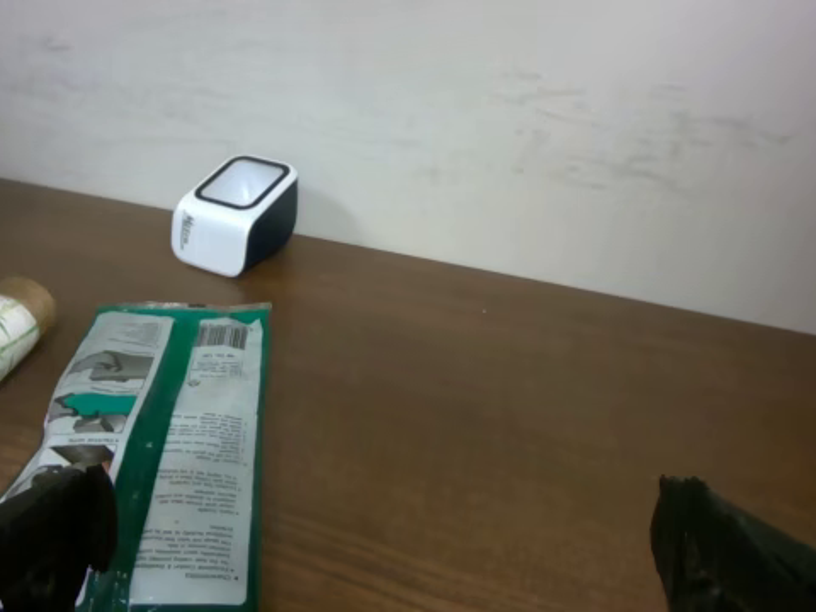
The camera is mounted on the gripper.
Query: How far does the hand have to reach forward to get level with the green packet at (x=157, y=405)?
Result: Approximately 209 mm
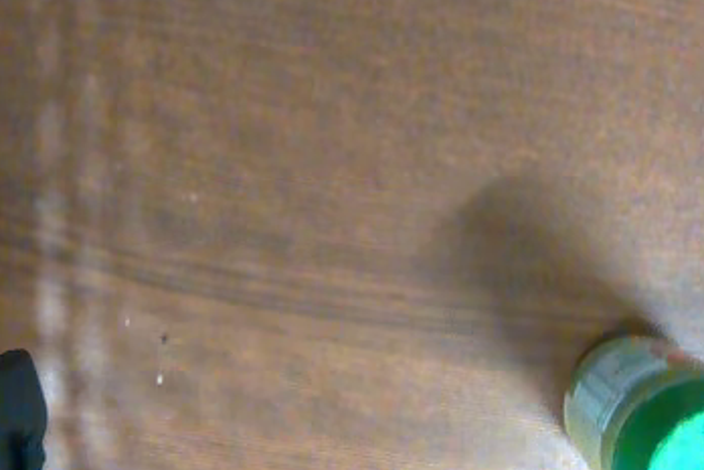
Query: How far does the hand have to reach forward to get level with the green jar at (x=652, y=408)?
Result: Approximately 102 mm
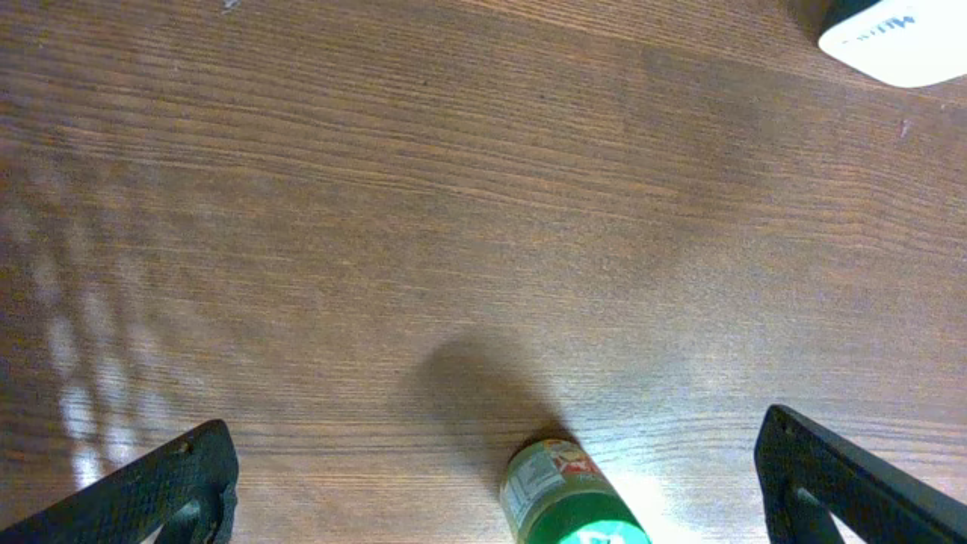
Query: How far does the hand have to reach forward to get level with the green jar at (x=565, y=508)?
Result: Approximately 106 mm
